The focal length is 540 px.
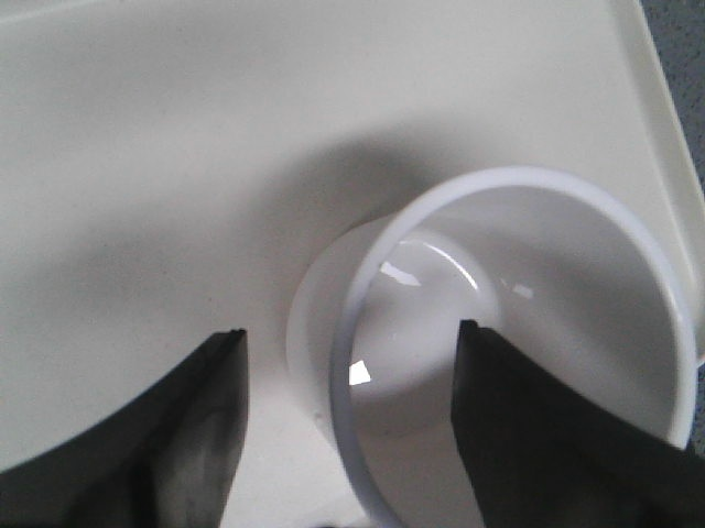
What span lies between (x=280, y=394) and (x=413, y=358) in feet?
0.172

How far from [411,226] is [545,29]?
0.157 metres

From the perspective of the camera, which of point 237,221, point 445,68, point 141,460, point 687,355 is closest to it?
point 141,460

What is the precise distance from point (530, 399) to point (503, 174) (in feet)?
0.191

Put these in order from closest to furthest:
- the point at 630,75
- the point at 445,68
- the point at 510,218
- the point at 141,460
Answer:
the point at 141,460
the point at 510,218
the point at 445,68
the point at 630,75

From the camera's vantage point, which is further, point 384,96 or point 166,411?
point 384,96

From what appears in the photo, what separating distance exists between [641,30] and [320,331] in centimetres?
19.0

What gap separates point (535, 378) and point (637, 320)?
0.236ft

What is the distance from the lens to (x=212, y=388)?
0.096m

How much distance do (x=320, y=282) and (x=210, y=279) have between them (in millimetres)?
39

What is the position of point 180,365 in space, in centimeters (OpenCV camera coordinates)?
(-3.2, 2.3, 10.0)

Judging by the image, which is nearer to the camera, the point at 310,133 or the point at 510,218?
the point at 510,218

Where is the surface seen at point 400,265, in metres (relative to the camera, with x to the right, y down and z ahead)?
(0.018, 0.010, 0.208)

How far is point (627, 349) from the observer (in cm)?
15.2

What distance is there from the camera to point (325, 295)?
0.198 metres

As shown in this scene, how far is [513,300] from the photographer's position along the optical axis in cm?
20.2

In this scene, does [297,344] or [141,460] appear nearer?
[141,460]

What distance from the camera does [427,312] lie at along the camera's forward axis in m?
0.211

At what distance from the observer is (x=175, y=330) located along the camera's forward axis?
0.184m

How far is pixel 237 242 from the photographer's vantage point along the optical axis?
0.191 metres

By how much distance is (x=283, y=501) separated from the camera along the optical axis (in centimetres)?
19.1

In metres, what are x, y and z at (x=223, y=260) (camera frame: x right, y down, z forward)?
(-0.046, 0.007, 0.189)

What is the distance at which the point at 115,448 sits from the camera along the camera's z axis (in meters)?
0.072
